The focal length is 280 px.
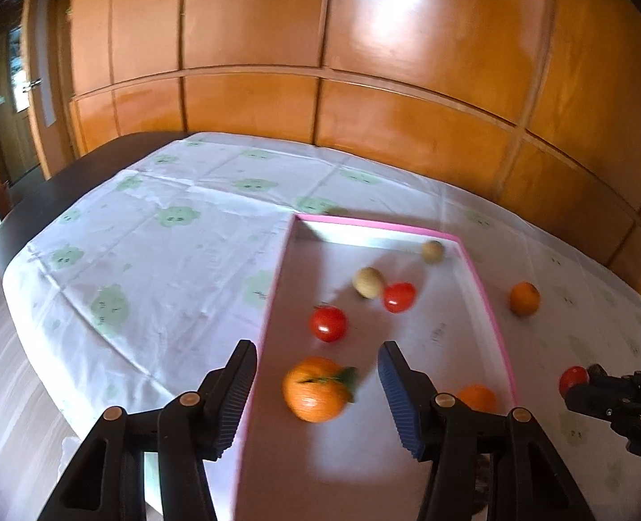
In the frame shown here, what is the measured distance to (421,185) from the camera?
436mm

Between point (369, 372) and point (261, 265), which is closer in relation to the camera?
point (369, 372)

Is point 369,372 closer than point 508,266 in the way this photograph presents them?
Yes

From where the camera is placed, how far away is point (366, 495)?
0.121 m

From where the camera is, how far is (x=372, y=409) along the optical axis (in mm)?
166

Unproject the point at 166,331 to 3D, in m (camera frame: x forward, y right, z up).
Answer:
(0.195, -0.127, -0.057)

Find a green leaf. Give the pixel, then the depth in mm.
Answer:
[349, 380], 150 mm

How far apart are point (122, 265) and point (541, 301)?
50.9 cm

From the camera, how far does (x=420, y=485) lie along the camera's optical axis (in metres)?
0.125

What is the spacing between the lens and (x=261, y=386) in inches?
6.70

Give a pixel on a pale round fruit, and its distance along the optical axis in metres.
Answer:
(368, 281), 0.228 metres

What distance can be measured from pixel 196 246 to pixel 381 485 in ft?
0.912

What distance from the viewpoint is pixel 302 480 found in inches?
4.97

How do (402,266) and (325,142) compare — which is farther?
(325,142)

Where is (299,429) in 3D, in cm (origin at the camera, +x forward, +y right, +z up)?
(15.1, -1.3, -10.8)

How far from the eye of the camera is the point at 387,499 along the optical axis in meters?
0.119

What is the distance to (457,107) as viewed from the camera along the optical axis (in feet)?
1.268

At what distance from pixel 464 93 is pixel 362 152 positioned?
0.777ft

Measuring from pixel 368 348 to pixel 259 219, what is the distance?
0.645ft

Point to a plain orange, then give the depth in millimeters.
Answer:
[477,398], 144 millimeters
